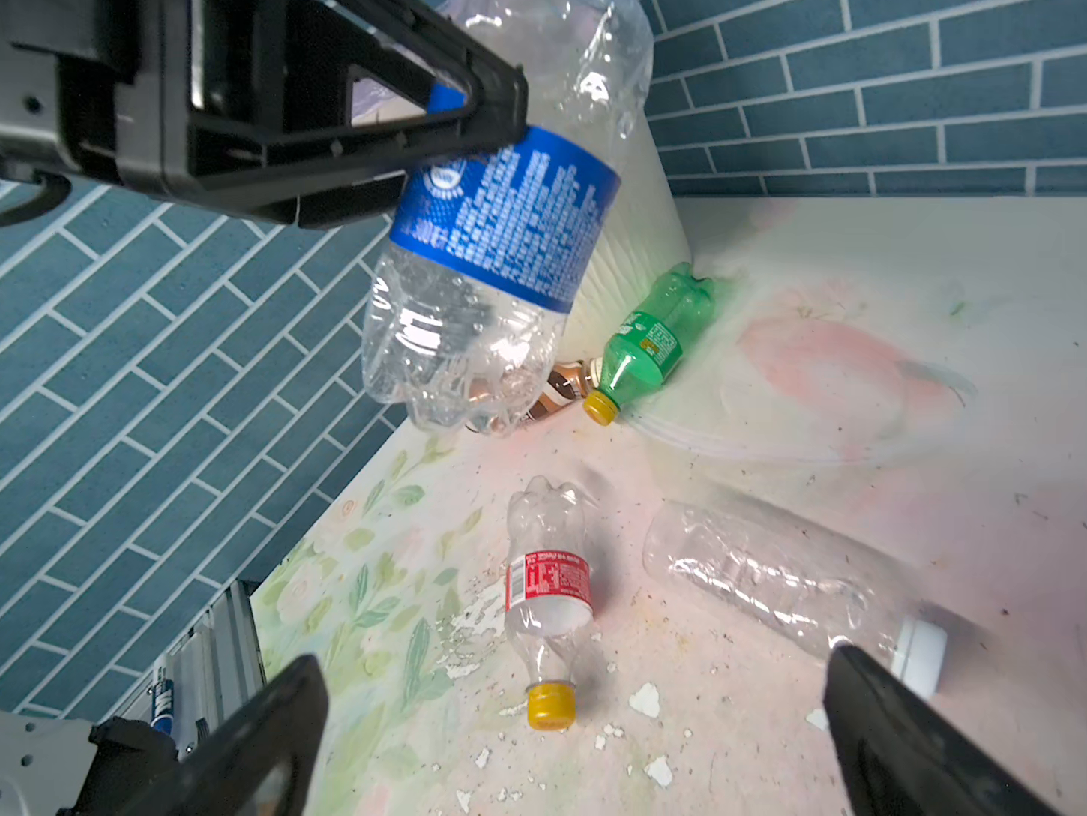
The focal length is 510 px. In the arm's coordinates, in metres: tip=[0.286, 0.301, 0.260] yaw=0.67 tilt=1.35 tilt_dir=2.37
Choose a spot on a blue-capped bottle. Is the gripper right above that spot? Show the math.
Blue-capped bottle: pixel (494, 220)
Where the gripper would land: below the picture
Error right in the picture ~ 0.004 m
Error up in the picture ~ 0.092 m
Picture right, in the arm's axes = (cos(yaw), sin(yaw)) = (cos(0.67), sin(0.67)) = (0.784, 0.621)
Picture up, in the arm's axes = (-sin(yaw), cos(yaw)) = (-0.621, 0.784)
Move = error right * picture right + error up * picture up = 0.004 * (0.784, 0.621) + 0.092 * (-0.621, 0.784) = (-0.054, 0.075) m
Goal = tip + move = (0.286, 0.301) + (-0.054, 0.075) = (0.232, 0.376) m
Distance to move = sqrt((-0.054)**2 + 0.075**2) = 0.092 m
Lined up (within 0.02 m)? 0.092 >= 0.02, so no
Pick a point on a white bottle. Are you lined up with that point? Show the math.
White bottle: pixel (549, 574)
Where the gripper would land: below the picture
Error right in the picture ~ -0.115 m
Error up in the picture ~ 0.143 m
Picture right, in the arm's axes = (cos(yaw), sin(yaw)) = (cos(0.67), sin(0.67)) = (0.784, 0.621)
Picture up, in the arm's axes = (-sin(yaw), cos(yaw)) = (-0.621, 0.784)
Move = error right * picture right + error up * picture up = -0.115 * (0.784, 0.621) + 0.143 * (-0.621, 0.784) = (-0.179, 0.041) m
Goal = tip + move = (0.286, 0.301) + (-0.179, 0.041) = (0.107, 0.342) m
Distance to move = sqrt((-0.179)**2 + 0.041**2) = 0.184 m
Lined up (within 0.02 m)? 0.184 >= 0.02, so no
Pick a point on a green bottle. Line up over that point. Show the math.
Green bottle: pixel (669, 317)
Where the gripper would land: below the picture
Error right in the picture ~ 0.007 m
Error up in the picture ~ 0.343 m
Picture right, in the arm's axes = (cos(yaw), sin(yaw)) = (cos(0.67), sin(0.67)) = (0.784, 0.621)
Picture up, in the arm's axes = (-sin(yaw), cos(yaw)) = (-0.621, 0.784)
Move = error right * picture right + error up * picture up = 0.007 * (0.784, 0.621) + 0.343 * (-0.621, 0.784) = (-0.208, 0.273) m
Goal = tip + move = (0.286, 0.301) + (-0.208, 0.273) = (0.078, 0.574) m
Distance to move = sqrt((-0.208)**2 + 0.273**2) = 0.343 m
Lined up to begin with (within 0.02 m)? 0.343 >= 0.02, so no
